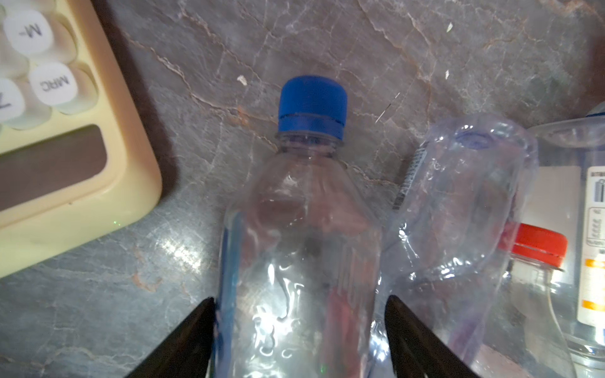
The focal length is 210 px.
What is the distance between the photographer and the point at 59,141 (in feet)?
0.294

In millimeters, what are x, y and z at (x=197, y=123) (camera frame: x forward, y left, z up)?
(118, 57, 34)

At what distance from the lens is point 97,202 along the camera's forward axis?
90mm

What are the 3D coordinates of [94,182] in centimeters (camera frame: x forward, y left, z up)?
(8.9, 8.6, 0.2)

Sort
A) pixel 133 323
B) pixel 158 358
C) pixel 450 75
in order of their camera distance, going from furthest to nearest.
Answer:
pixel 450 75, pixel 133 323, pixel 158 358

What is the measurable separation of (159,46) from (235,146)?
0.061m

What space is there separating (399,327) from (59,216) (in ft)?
0.466

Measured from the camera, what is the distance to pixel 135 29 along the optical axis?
0.110 meters

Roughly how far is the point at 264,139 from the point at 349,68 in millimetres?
68

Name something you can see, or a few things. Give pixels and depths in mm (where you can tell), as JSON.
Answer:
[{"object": "grey marbled table", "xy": [425, 48], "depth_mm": 142}, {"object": "blue cap", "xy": [313, 104]}, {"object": "cream plastic calculator", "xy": [65, 163], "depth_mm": 89}]

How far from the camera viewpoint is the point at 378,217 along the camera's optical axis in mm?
142

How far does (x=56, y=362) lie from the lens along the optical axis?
11.2 cm

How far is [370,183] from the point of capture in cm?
14.0

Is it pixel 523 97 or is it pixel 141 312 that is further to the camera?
pixel 523 97

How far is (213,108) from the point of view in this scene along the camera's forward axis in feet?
0.391

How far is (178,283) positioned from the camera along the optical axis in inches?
4.76

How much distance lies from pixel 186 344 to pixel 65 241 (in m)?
0.075

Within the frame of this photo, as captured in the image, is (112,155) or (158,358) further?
(112,155)
